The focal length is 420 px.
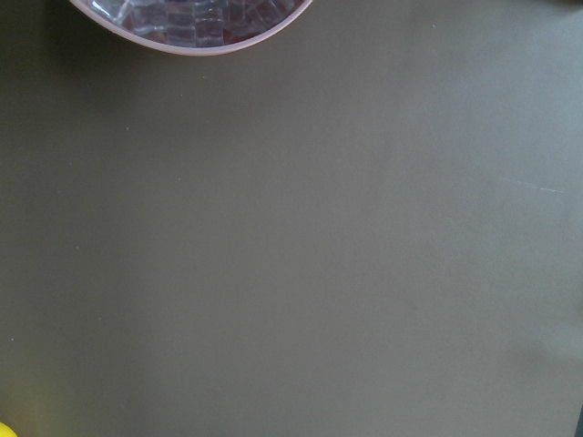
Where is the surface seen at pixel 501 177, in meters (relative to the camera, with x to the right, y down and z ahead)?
(0.207, -0.040, 0.418)

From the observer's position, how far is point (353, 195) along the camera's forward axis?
1.287 ft

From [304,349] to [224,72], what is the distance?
0.263 m

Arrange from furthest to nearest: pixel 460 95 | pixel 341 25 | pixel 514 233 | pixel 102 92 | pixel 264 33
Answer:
pixel 514 233 > pixel 460 95 > pixel 341 25 > pixel 102 92 > pixel 264 33

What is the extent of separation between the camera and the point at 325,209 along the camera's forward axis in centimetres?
38.9

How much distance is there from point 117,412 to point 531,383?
42.6 cm

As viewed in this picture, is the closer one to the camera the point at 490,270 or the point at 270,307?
the point at 270,307

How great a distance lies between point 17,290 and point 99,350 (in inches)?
3.30

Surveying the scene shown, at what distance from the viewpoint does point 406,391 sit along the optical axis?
43.1 cm

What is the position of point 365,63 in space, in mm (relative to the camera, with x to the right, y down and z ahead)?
(66, -138, 377)

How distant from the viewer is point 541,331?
45.2 centimetres

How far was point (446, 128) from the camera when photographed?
1.314ft

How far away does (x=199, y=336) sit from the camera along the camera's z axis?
38.3 cm

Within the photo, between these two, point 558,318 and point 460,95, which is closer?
point 460,95

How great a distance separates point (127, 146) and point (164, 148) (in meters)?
0.030

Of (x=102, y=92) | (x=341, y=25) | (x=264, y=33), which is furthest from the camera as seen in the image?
(x=341, y=25)

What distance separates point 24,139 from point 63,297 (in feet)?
0.436

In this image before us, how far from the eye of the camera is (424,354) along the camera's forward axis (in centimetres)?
42.9

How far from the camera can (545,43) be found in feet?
1.337

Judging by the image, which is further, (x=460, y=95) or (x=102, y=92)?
(x=460, y=95)

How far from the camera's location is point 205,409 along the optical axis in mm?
393

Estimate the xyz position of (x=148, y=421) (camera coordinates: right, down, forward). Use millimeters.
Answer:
(-131, 187, 384)

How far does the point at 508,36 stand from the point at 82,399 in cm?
51.4
